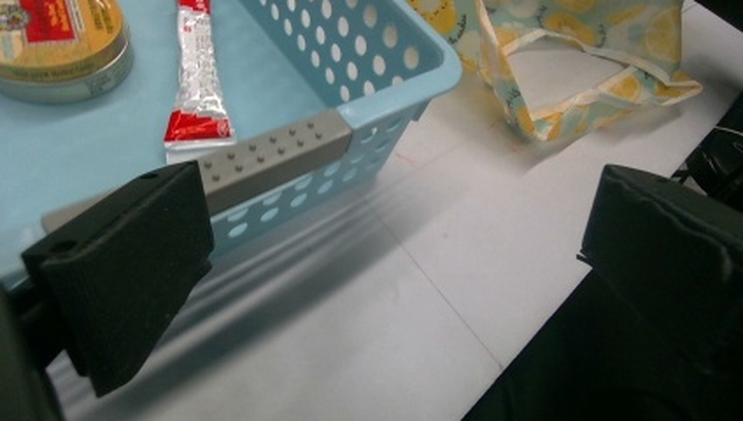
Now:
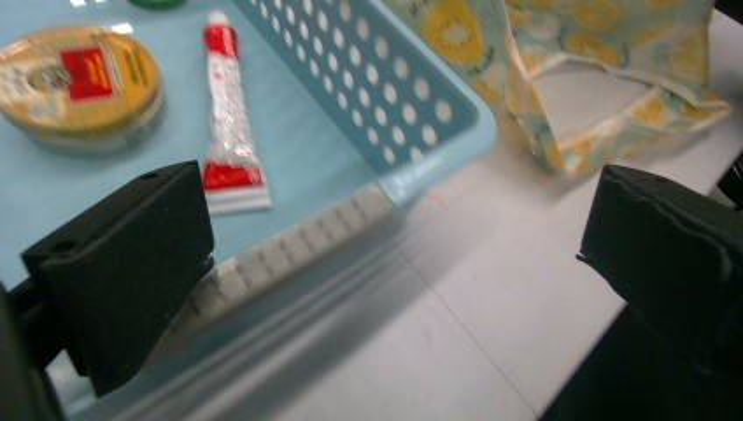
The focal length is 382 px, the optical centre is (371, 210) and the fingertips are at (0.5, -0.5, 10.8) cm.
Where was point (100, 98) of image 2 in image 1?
[59, 40]
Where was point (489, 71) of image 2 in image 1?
[463, 39]
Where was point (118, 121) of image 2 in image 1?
[78, 65]
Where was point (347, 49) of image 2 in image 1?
[320, 4]
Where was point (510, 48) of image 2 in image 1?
[480, 12]
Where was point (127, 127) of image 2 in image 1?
[87, 70]
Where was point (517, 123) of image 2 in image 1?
[493, 93]
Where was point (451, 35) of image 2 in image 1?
[425, 5]
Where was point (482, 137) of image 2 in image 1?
[446, 75]
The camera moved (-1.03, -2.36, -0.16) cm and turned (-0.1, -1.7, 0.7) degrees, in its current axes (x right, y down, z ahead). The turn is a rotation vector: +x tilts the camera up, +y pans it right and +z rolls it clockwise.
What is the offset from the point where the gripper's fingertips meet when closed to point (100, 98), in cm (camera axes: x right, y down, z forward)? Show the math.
Match in image 1: (59, 40)
Lens distortion: small
Without the rotation = (59, 40) rotated by (0.1, 1.7, -0.7) degrees = (75, 47)
Shift in y = 47 - 98 = -51 px
Pixels from centre = 47 - 210 = -163 px
Depth = (focal length · move down - pixels from centre · move ahead) / shift = (382 · (-2.36) - (-163) · (-0.16)) / (-51) = (-901.52 - 26.08) / (-51) = -927.6 / (-51) = 18.2 cm
Right of the camera ≈ -13.1 cm
Down from the camera ≈ -5.4 cm
Offset = (right, down, depth) - fingertips = (-13.1, -5.4, 18.2) - (0.5, -0.5, 10.8) = (-13.6, -4.9, 7.4) cm
Between the fingers? no
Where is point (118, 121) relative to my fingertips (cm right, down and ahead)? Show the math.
Match in image 1: (78, 65)
Lens distortion: small
Without the rotation = (78, 65) rotated by (0.1, 1.7, -0.7) degrees = (94, 71)
Shift in y = 71 - 121 = -50 px
Pixels from centre = 71 - 210 = -139 px
Depth = (focal length · move down - pixels from centre · move ahead) / shift = (382 · (-2.36) - (-139) · (-0.16)) / (-50) = (-901.52 - 22.24) / (-50) = -923.76 / (-50) = 18.5 cm
Right of the camera ≈ -12.4 cm
Down from the camera ≈ -4.4 cm
Offset = (right, down, depth) - fingertips = (-12.4, -4.4, 18.5) - (0.5, -0.5, 10.8) = (-12.9, -3.9, 7.7) cm
Between the fingers? no
